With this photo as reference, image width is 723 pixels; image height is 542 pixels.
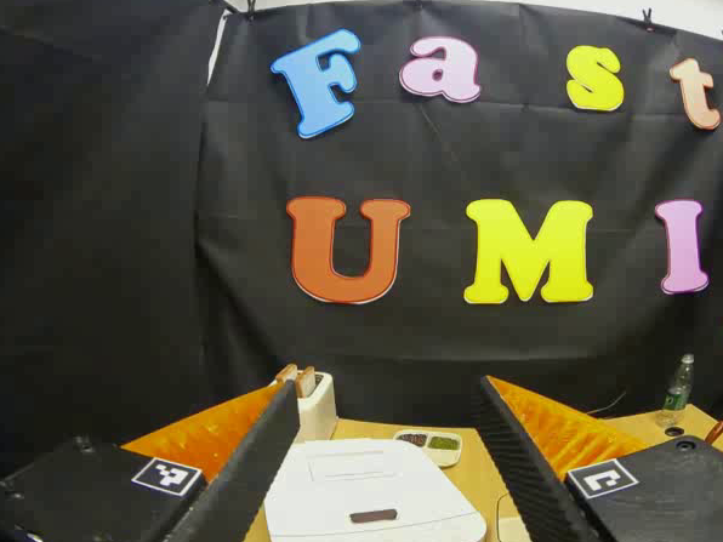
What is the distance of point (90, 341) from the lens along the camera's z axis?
26.34 inches

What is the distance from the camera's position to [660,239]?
0.771m

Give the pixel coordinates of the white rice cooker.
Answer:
(370, 530)

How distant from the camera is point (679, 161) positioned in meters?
0.716

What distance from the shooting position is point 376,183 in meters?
0.953

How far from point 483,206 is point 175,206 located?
0.777 metres

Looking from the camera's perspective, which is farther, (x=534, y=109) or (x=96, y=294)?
(x=534, y=109)

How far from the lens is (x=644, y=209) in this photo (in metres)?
0.789

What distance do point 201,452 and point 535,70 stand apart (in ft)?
3.695

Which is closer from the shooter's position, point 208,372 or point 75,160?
point 75,160

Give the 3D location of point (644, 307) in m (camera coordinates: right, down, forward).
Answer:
(0.713, 0.138, 0.798)

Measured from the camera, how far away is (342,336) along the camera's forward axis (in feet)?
3.234

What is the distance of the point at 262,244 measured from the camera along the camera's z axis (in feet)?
3.246

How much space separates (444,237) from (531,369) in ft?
1.493

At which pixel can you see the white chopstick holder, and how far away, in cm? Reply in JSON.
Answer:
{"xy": [314, 403], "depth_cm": 70.3}

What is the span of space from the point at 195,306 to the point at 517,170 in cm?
93.4

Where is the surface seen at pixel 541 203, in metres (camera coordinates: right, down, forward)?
(0.456, -0.186, 0.891)

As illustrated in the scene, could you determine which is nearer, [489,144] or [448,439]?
[448,439]

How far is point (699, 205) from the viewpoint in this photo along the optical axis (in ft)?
2.296
